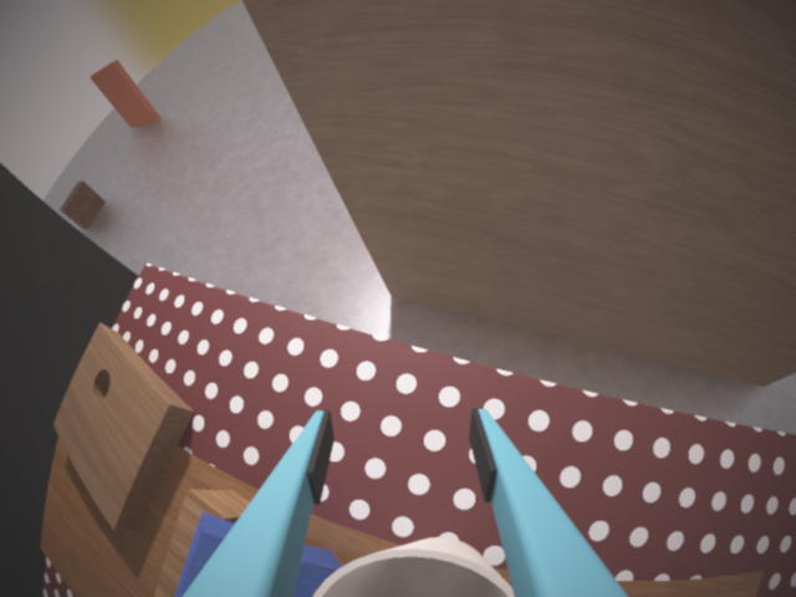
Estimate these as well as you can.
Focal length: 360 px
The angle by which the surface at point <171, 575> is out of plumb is 90°.
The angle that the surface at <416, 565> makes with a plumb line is 90°.
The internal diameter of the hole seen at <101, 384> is 3 cm.
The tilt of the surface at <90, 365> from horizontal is 0°.
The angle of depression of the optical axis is 62°.
